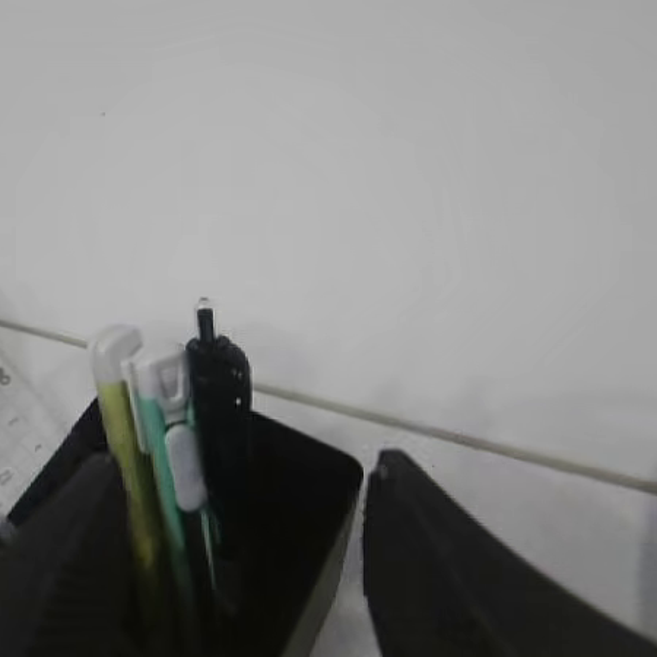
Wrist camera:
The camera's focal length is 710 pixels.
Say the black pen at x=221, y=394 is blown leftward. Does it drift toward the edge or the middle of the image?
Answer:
The edge.
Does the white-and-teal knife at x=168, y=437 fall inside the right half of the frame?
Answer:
No.
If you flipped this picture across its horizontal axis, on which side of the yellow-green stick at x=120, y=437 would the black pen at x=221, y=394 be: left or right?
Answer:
Right.
